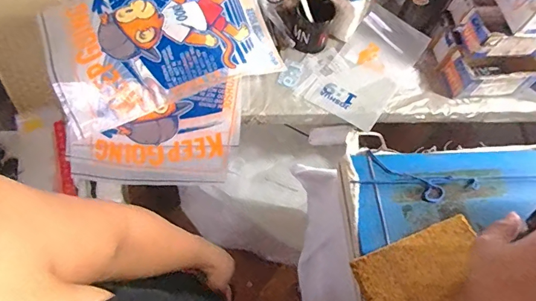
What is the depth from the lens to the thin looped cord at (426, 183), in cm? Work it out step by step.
Edges: (365, 156), (478, 185)
Actual size across the view ≈ 16.0 cm
Size in the image = sqrt((478 - 365)^2 + (185 - 156)^2) = 117 px
Focal length ≈ 410 px
Depth = focal length * actual size / size in the image = 410 * 16.0 / 117 = 56.1 cm
